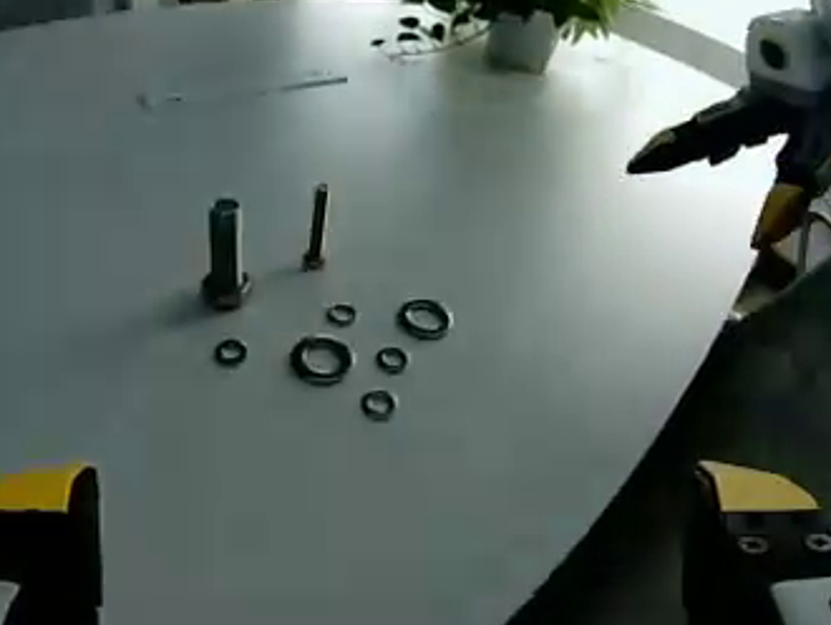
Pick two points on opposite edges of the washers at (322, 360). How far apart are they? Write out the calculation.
True span ≈ 3.5 cm
Edge pixels: (290, 360), (353, 360)
Span in the image = 353 − 290 = 63 px
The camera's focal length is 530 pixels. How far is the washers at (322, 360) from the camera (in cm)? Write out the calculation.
Distance from the camera = focal length × true span / span in the image = 530 × 3.5 / 63 = 29.4 cm
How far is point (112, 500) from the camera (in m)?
0.200
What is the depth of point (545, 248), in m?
0.420
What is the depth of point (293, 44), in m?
0.774
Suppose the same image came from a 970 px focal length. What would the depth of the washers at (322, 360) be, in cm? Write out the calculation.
Distance from the camera = focal length × true span / span in the image = 970 × 3.5 / 63 = 53.9 cm
